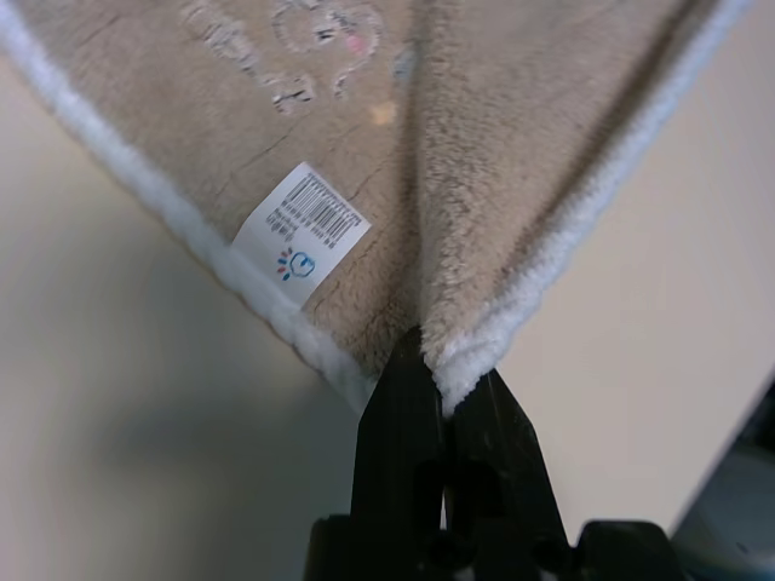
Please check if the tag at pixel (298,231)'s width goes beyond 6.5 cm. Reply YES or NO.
NO
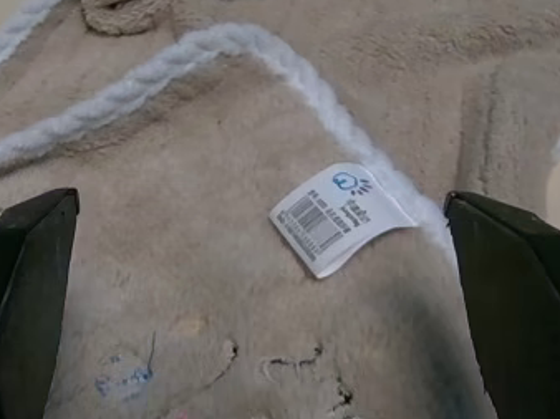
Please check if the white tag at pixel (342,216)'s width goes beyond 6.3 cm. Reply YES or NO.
NO
